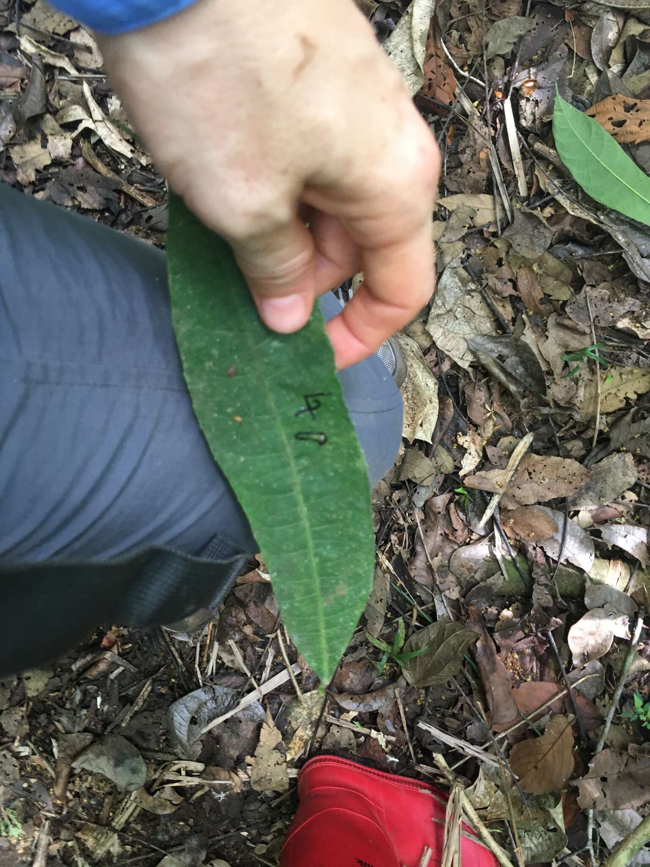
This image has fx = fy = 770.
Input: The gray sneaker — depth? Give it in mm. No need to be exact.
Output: 427 mm
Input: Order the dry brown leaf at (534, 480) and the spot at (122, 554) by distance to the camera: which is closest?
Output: the spot at (122, 554)
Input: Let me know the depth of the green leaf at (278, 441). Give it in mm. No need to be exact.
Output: 274 mm
